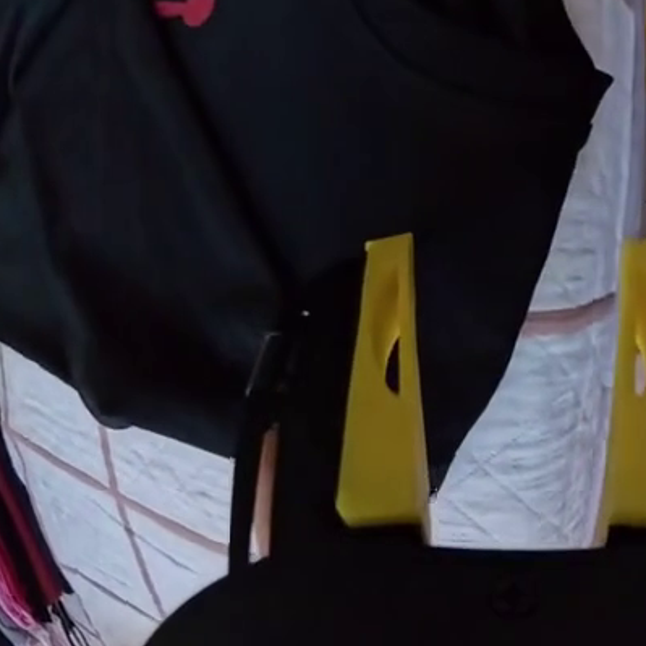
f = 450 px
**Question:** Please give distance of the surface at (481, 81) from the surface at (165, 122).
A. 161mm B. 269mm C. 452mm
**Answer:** A. 161mm

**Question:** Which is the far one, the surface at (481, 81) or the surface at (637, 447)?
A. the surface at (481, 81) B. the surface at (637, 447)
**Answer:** A. the surface at (481, 81)

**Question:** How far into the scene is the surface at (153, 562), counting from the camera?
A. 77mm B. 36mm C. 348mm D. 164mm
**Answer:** C. 348mm

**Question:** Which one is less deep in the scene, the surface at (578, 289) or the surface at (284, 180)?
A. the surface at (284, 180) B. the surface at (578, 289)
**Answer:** B. the surface at (578, 289)

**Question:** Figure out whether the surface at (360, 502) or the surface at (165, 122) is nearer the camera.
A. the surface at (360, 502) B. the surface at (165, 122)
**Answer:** A. the surface at (360, 502)

